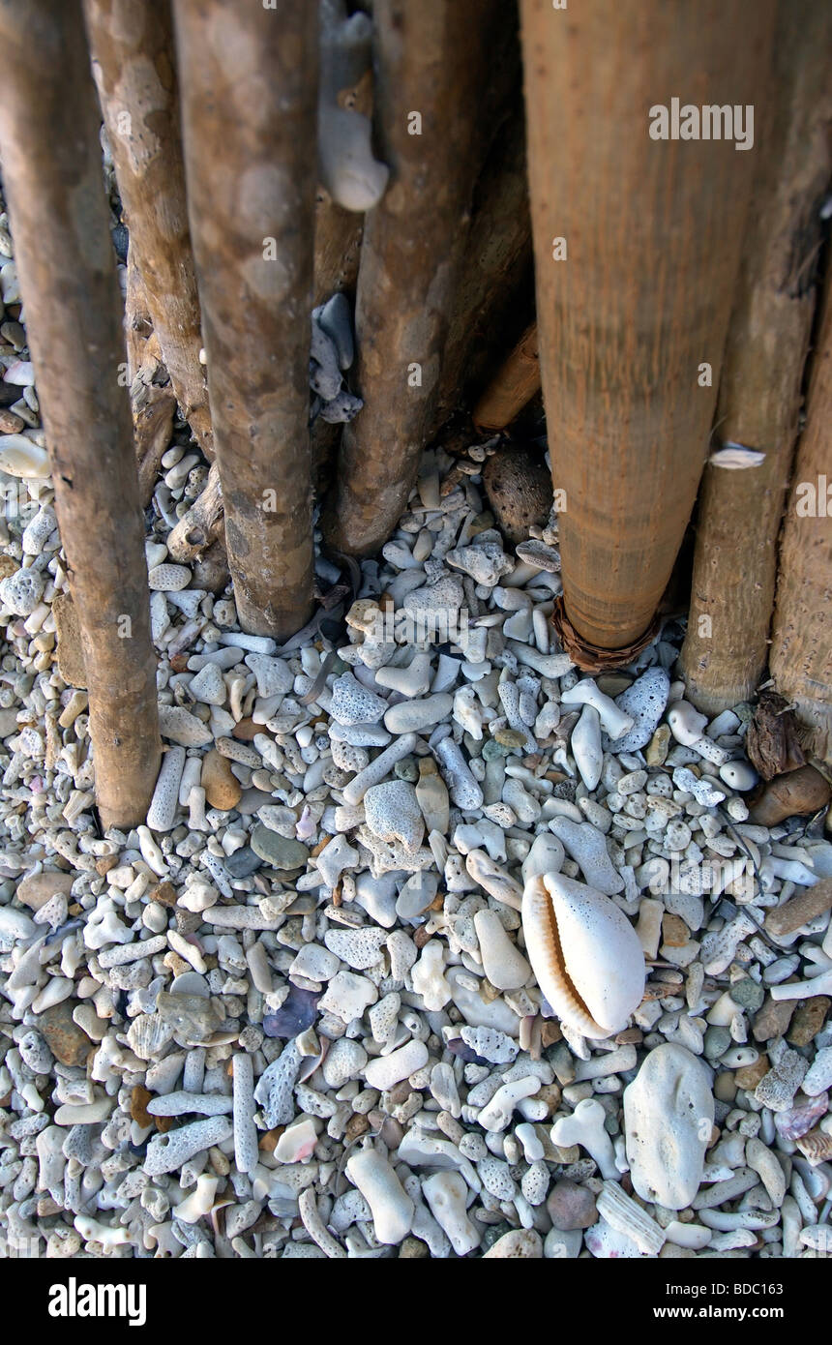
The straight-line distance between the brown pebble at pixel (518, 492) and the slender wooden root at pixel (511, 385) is 5.4 cm.
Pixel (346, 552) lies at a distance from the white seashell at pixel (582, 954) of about 22.1 cm.
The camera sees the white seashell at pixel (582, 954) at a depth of 56.1 cm.
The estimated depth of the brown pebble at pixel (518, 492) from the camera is 61.8 cm.
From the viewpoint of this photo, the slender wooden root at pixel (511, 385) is 58.7 cm away.
